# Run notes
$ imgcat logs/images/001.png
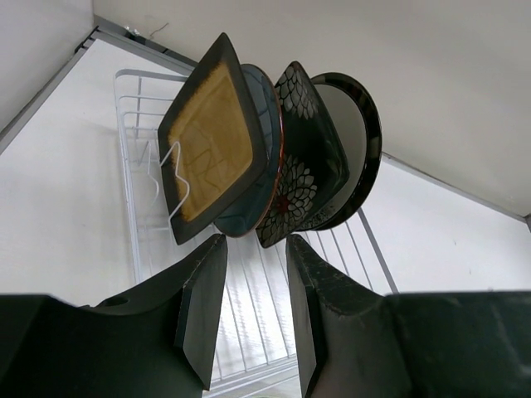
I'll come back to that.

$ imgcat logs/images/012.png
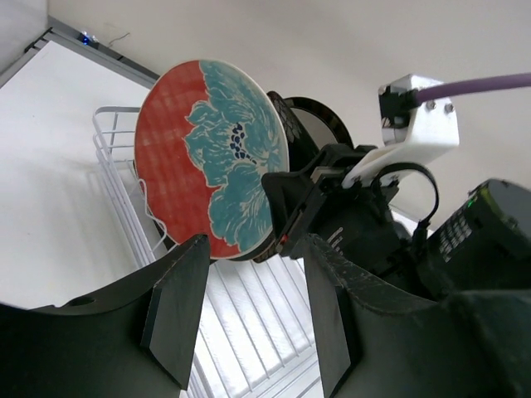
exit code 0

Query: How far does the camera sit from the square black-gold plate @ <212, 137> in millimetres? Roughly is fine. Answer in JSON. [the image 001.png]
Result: {"value_mm": 384}
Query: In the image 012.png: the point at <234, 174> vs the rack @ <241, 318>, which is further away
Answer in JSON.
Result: {"value": "rack @ <241, 318>"}
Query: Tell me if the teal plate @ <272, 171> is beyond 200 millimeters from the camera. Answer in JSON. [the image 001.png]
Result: {"value": true}
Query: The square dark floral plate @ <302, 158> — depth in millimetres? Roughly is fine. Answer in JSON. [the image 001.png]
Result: {"value_mm": 412}
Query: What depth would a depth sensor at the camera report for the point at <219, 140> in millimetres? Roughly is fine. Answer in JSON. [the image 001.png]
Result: {"value_mm": 371}
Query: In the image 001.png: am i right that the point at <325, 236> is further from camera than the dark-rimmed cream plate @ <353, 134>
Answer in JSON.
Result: {"value": true}
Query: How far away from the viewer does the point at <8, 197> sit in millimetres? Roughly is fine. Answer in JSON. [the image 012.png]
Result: {"value_mm": 382}
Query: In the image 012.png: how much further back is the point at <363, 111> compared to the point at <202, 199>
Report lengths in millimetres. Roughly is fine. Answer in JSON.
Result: {"value_mm": 320}
